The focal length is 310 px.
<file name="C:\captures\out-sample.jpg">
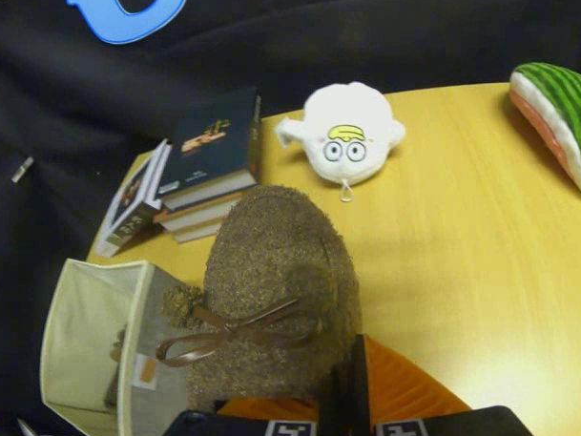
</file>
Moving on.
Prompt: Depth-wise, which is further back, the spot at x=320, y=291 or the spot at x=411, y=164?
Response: It would be the spot at x=411, y=164.

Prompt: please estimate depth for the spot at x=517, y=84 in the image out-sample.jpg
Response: The spot at x=517, y=84 in the image out-sample.jpg sits about 36.4 cm away.

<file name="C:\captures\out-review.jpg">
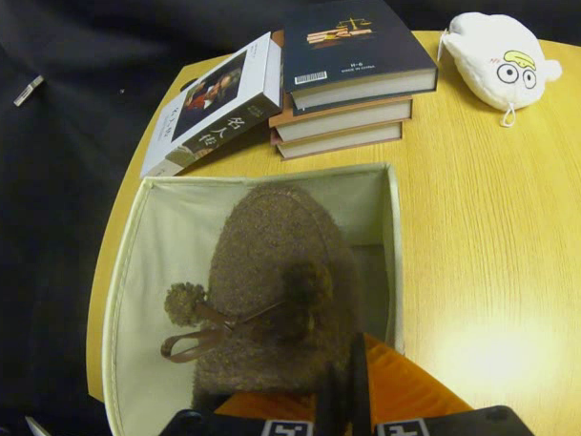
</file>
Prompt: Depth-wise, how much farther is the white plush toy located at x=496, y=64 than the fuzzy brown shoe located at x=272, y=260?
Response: The white plush toy located at x=496, y=64 is farther by 14.6 cm.

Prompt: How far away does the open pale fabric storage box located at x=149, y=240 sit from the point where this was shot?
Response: 25.9 cm.

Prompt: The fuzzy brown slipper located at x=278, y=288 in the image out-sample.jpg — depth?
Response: Close to 13.7 cm.

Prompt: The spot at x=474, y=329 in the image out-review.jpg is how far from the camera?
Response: Maybe 25.8 cm.

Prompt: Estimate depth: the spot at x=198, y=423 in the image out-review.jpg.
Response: Looks like 6.9 cm.

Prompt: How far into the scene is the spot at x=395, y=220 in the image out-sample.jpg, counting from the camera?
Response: Roughly 41.6 cm from the viewpoint.

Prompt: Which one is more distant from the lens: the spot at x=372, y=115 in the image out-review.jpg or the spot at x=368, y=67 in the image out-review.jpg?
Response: My answer is the spot at x=372, y=115 in the image out-review.jpg.

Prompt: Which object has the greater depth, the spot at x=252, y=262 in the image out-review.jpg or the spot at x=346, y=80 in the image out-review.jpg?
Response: The spot at x=346, y=80 in the image out-review.jpg, it's more distant.

